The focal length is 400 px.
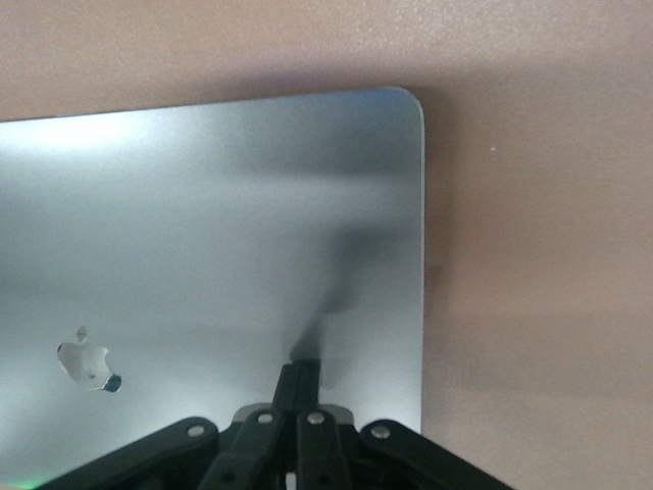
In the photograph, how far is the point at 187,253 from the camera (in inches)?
5.83

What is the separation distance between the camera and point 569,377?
151mm

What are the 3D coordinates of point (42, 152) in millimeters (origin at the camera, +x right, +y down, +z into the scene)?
(-103, -34, 140)

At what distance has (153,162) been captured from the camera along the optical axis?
5.28 inches

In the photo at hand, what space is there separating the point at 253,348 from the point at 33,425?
5.90 inches

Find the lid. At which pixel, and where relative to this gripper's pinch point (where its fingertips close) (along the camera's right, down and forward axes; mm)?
[204,204], offset (-33, -74, -26)

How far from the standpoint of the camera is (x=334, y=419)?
11.8 centimetres

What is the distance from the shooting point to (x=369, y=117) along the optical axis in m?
0.115

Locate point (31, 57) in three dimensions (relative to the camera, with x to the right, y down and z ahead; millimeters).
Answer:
(-103, -65, 135)

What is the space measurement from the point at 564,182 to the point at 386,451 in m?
0.096

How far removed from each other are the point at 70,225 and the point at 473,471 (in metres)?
0.160

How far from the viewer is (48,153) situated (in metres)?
0.140

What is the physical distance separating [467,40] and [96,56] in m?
0.120

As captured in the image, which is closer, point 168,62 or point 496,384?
point 168,62

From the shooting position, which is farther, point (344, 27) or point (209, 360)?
point (209, 360)

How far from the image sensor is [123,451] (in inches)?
3.96

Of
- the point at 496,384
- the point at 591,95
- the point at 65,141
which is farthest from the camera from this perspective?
the point at 496,384

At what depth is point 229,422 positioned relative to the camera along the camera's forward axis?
183 mm
